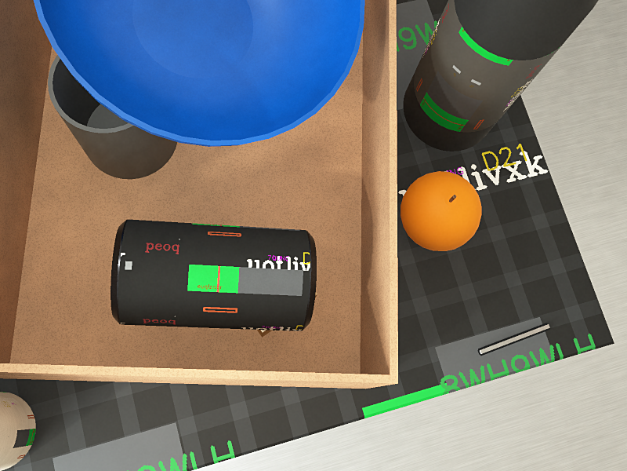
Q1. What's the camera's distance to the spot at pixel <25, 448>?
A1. Close to 45.7 centimetres.

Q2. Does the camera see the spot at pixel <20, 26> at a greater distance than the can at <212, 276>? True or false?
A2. True.

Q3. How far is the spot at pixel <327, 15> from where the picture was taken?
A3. About 45.6 centimetres from the camera.

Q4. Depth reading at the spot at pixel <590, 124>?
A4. 126.5 centimetres from the camera.

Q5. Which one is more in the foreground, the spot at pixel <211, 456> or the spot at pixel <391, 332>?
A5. That's the spot at pixel <391, 332>.

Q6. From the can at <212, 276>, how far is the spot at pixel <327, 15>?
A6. Estimated: 19.3 centimetres.

